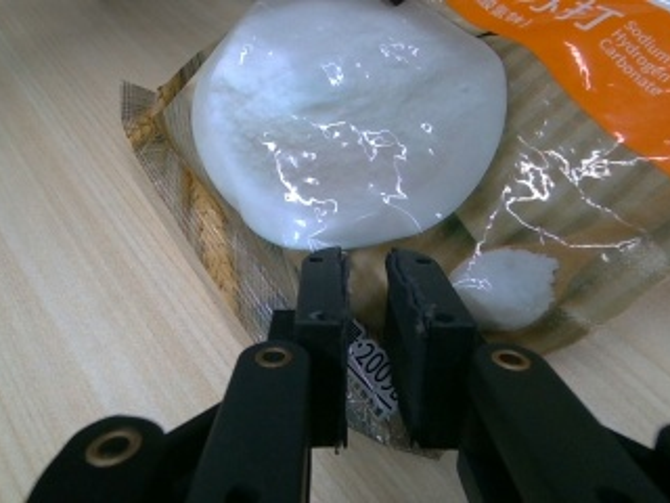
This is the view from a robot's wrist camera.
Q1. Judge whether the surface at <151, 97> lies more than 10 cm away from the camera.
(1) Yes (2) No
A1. (1)

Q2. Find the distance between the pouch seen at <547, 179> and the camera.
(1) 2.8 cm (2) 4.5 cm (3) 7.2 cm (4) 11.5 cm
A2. (4)

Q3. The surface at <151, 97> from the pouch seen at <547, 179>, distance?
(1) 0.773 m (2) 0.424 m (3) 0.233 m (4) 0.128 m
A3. (4)

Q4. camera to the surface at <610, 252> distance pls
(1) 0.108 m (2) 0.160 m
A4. (1)

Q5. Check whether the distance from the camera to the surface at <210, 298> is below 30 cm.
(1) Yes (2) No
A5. (1)

